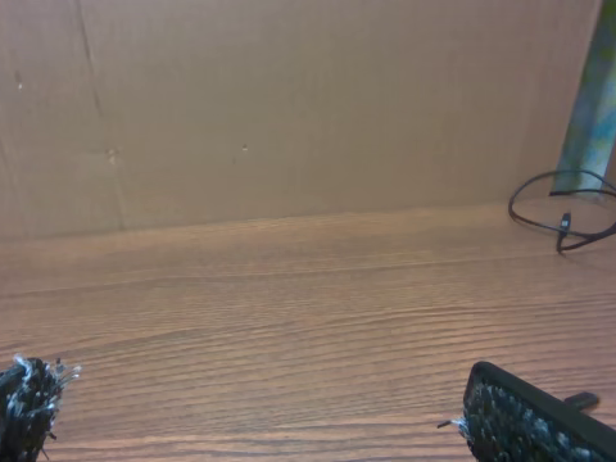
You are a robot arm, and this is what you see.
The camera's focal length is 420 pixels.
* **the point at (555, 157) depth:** 666mm
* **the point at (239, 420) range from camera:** 307mm
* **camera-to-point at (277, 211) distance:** 638mm
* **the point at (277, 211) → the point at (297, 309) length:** 240mm
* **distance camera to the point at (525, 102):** 622mm
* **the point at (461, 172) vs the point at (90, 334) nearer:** the point at (90, 334)
